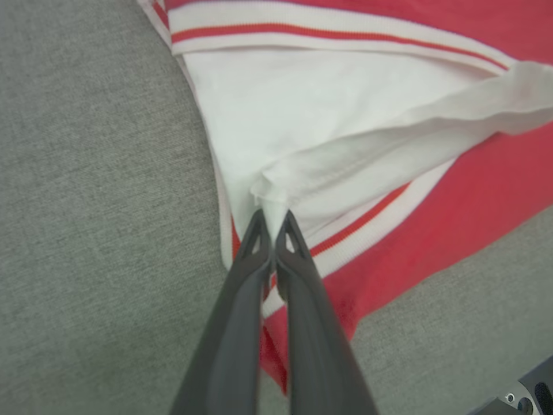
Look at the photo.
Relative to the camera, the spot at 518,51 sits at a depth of 5.6in.
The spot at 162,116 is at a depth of 4.5in.
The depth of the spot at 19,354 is 4.0in.
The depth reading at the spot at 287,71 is 4.8in.
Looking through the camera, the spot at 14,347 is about 3.9in away.
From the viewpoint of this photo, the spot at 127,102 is 4.5in away.
